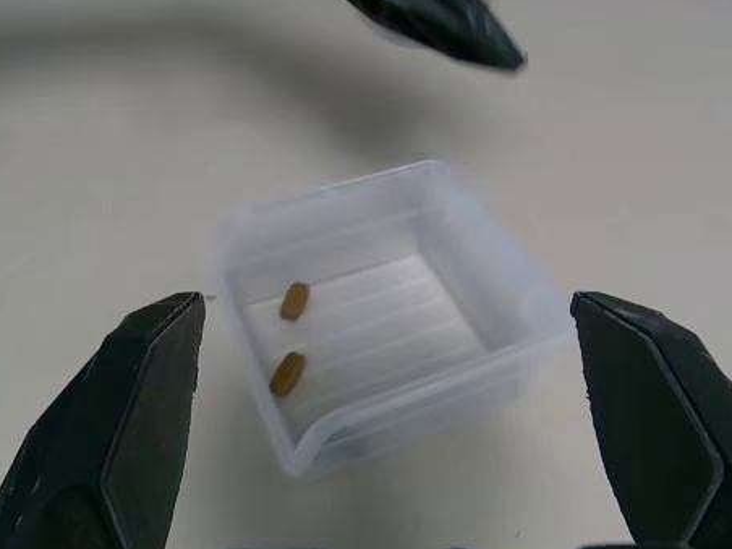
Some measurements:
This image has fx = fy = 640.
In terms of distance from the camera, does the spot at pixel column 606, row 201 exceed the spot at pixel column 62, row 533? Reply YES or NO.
YES
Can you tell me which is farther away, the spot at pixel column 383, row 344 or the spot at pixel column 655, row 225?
the spot at pixel column 655, row 225
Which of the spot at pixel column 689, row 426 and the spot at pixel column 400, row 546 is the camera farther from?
the spot at pixel column 400, row 546
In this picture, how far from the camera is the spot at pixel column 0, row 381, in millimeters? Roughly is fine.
around 235 millimetres
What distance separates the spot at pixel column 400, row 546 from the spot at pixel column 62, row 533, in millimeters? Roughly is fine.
around 147 millimetres
